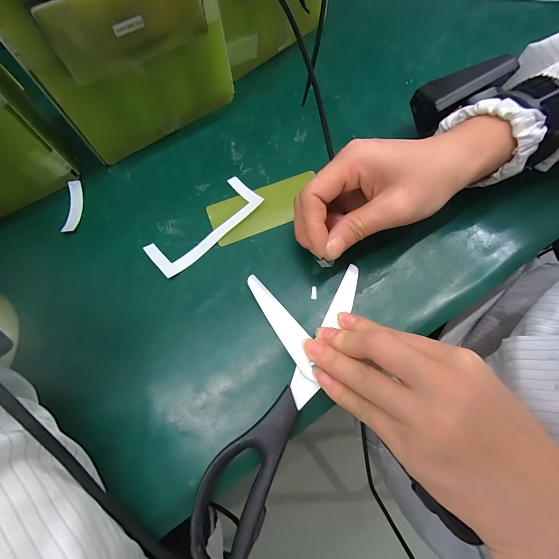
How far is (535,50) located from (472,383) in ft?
0.824

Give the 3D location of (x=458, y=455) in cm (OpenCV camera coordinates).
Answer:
(7.3, 7.2, 11.4)

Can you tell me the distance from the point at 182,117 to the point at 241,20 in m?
0.099

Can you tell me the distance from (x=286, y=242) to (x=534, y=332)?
17.0 cm

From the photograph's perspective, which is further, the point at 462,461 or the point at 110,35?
the point at 110,35

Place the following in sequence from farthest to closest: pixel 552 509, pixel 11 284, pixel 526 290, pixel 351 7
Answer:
pixel 351 7
pixel 526 290
pixel 11 284
pixel 552 509

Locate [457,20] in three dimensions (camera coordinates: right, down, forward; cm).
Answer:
(19.6, -28.6, 31.0)

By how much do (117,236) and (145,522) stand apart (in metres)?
0.192

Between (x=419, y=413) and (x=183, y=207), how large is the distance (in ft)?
0.712

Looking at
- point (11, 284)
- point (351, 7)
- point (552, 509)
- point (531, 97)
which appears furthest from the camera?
point (351, 7)

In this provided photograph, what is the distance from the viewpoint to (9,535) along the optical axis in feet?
0.366

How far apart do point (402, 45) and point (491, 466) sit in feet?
1.245

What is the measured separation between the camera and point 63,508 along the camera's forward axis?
0.126m

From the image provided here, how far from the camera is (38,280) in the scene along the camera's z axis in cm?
21.2

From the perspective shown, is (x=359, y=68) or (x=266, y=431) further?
(x=359, y=68)

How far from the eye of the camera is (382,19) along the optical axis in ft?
1.051

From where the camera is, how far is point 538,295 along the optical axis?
26.9cm

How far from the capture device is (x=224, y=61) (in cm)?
24.7

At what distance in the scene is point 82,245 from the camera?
222 millimetres

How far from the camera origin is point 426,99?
215 mm

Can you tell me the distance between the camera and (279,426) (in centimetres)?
16.3

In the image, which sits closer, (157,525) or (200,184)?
(157,525)

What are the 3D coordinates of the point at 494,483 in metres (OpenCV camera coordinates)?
(0.085, 0.081, 0.111)
